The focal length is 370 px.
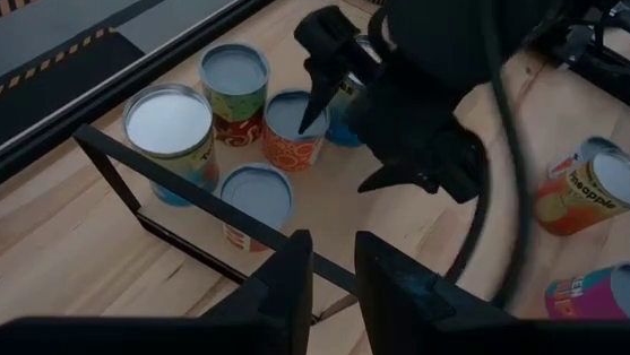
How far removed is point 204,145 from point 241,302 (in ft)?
0.806

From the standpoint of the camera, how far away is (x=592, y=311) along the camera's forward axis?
36.6 centimetres

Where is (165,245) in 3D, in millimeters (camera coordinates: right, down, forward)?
(-155, 71, 373)

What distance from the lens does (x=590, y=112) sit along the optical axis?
588mm

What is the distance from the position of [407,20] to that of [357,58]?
0.337 feet

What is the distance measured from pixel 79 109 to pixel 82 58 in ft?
4.353

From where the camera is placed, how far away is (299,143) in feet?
1.158

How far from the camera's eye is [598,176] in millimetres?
388

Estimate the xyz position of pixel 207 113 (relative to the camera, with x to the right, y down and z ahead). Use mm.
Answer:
(-87, -52, 295)

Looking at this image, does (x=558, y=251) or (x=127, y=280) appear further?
(x=558, y=251)

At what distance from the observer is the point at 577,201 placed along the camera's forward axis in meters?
0.414

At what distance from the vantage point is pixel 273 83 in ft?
1.631

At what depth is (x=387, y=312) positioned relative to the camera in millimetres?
78

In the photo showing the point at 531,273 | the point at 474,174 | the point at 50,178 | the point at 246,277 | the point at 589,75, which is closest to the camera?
the point at 474,174

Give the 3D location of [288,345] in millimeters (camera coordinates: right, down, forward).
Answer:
(-4, 26, 57)

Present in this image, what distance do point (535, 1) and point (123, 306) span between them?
0.383 metres

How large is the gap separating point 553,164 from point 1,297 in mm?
669

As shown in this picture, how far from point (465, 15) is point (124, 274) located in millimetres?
359

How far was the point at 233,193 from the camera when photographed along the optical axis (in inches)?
12.37

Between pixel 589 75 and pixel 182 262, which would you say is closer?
pixel 182 262

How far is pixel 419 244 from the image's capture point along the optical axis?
0.426m

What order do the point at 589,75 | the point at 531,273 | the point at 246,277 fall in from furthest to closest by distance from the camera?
the point at 589,75
the point at 531,273
the point at 246,277
